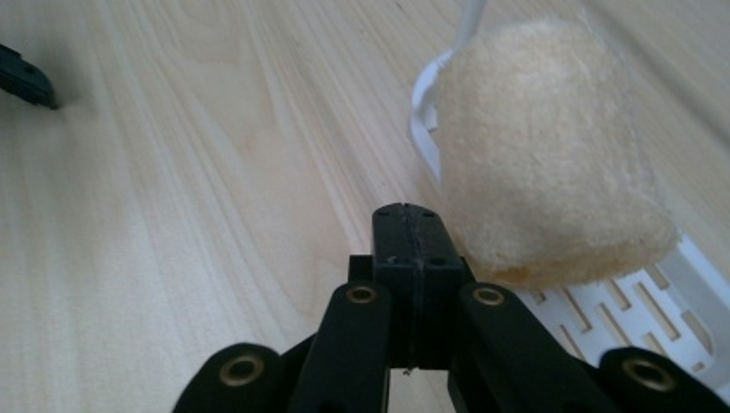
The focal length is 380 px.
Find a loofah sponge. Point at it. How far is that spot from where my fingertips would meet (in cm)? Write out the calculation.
Where the fingertips would meet: at (394, 228), depth ≈ 11.2 cm
Loofah sponge: at (558, 219), depth ≈ 10.4 cm
Ahead = object depth - fingertip depth = 10.4 - 11.2 = -0.8 cm
Right of the fingertips ≈ 4.5 cm
Down from the fingertips ≈ -0.3 cm
Straight-line distance = √(ahead² + right² + down²) = √((-0.8)² + 4.5² + (-0.3)²) = 4.6 cm
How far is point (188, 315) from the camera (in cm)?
14.7
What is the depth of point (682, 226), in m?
0.156
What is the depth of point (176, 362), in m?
0.140
